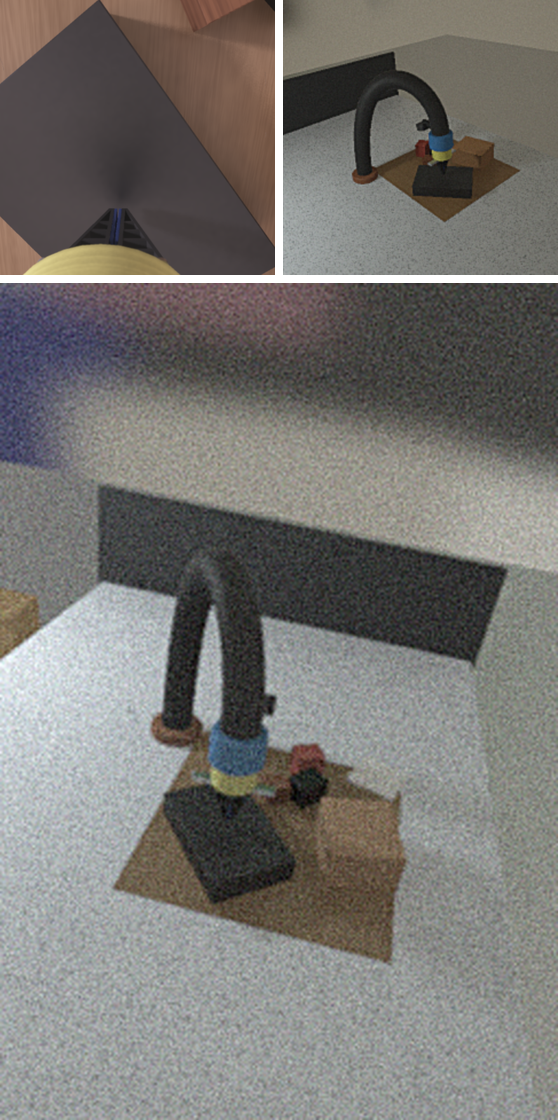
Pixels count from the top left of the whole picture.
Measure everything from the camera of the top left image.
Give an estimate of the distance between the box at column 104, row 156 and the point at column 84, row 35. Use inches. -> 2.4
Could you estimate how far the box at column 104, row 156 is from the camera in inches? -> 5.8
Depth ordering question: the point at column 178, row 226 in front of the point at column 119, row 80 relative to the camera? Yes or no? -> no
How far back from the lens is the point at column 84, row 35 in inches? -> 5.1
